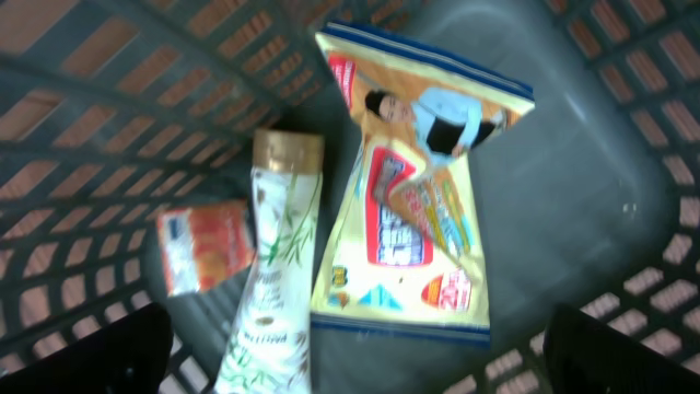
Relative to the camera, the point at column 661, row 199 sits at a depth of 0.239 m.
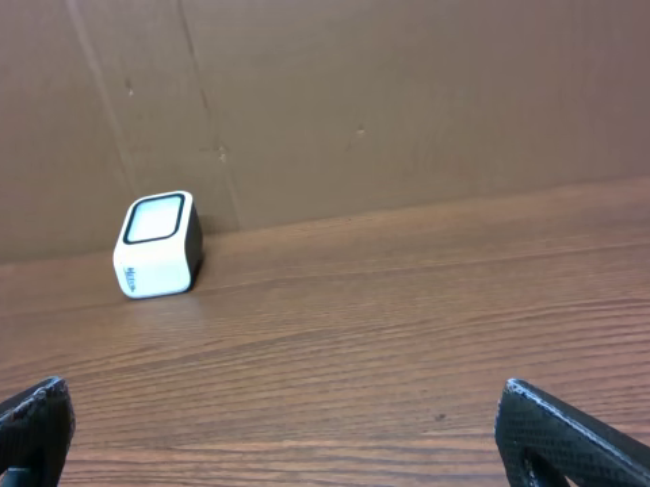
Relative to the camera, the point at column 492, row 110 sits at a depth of 0.568 m.
